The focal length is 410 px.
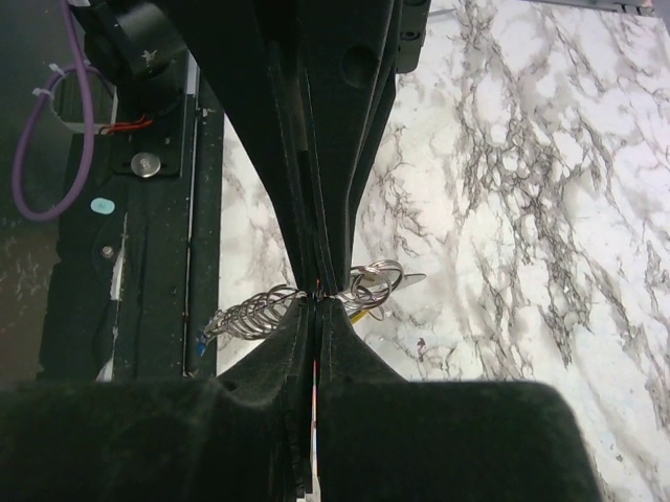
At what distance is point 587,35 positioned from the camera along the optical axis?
2.073 feet

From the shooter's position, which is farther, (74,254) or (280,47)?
(74,254)

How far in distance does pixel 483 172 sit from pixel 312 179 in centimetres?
45.0

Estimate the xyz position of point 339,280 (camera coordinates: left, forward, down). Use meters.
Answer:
(-0.001, 0.141, 0.009)

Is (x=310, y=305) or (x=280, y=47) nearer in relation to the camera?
(x=280, y=47)

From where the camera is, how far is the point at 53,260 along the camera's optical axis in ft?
1.296

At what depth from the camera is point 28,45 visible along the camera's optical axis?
457mm

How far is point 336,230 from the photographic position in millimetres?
126

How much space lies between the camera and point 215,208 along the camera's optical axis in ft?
1.462

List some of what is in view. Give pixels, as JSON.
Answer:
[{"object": "yellow key", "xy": [361, 314]}, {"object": "silvery blade", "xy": [410, 280]}, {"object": "thin metal keyring", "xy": [375, 282]}]

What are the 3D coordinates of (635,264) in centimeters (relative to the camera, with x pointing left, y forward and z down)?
(-37.7, 51.3, 1.3)

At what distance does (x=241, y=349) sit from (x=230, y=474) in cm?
37.6

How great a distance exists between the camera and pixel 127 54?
13.54 inches

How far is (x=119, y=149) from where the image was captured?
437 mm

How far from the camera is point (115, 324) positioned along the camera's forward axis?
38.8 cm

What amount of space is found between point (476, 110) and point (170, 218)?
41.0 cm

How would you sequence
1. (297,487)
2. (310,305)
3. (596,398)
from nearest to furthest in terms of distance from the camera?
1. (297,487)
2. (310,305)
3. (596,398)

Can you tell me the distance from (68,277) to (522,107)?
1.928ft
